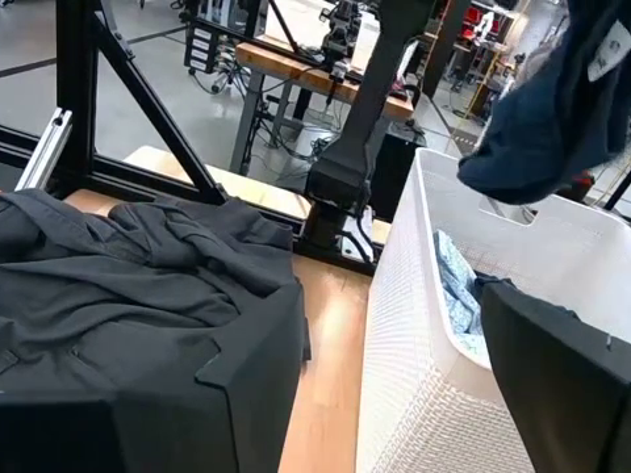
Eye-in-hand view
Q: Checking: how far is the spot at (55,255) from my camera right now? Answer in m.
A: around 0.437 m
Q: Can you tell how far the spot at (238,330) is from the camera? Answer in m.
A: around 0.080 m
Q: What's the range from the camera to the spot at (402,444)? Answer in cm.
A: around 28.3 cm
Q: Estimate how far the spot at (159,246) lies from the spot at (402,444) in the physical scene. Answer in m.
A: around 0.335 m
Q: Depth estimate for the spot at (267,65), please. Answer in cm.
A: around 179.2 cm
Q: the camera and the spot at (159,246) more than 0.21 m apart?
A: yes
